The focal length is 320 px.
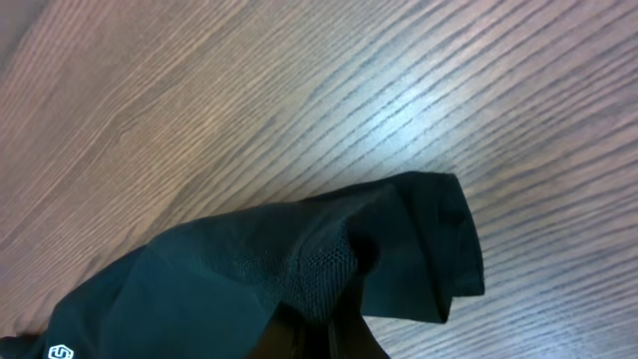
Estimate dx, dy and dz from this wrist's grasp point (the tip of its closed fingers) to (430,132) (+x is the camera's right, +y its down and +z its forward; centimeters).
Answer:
(7.7, -6.6, 12.4)

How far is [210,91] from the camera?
0.916ft

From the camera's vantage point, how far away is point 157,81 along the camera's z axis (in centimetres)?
30.0

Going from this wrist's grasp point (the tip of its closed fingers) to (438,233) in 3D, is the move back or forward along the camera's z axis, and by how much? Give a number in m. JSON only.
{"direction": "forward", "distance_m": 0.117}

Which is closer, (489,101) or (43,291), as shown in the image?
(489,101)

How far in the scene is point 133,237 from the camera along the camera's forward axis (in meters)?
0.331

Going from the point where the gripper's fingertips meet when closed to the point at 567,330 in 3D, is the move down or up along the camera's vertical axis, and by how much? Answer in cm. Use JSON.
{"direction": "down", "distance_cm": 6.1}

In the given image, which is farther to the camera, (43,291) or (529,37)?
(43,291)

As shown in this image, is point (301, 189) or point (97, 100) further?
point (97, 100)

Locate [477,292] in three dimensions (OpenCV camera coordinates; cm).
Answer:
(10.8, 7.7, 21.6)

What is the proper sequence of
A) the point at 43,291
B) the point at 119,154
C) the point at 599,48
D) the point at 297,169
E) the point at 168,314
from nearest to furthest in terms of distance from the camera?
the point at 599,48 < the point at 297,169 < the point at 168,314 < the point at 119,154 < the point at 43,291

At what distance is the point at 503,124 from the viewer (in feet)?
0.664

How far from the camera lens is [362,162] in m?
0.238

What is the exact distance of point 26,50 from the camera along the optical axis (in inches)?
14.27

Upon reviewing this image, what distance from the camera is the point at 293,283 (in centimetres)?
8.3

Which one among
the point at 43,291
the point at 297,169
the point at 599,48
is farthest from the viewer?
the point at 43,291

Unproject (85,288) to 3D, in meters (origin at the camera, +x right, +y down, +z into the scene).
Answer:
(-0.238, 0.114, 0.330)

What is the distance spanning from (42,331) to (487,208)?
0.525 meters

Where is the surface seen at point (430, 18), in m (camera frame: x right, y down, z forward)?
(0.075, -0.105, 0.212)

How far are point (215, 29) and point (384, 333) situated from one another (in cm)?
28.0

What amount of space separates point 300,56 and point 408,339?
227mm

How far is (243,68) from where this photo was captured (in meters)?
0.265

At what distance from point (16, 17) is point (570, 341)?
0.573m

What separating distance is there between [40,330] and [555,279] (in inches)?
21.80

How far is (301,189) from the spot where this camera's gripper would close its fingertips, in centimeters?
16.5

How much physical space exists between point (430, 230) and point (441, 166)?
44 millimetres

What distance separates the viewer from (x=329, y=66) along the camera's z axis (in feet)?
0.786
